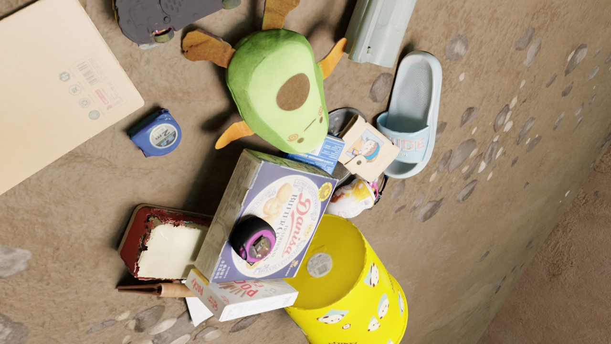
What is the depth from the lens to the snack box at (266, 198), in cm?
64.3
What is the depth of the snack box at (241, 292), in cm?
64.0
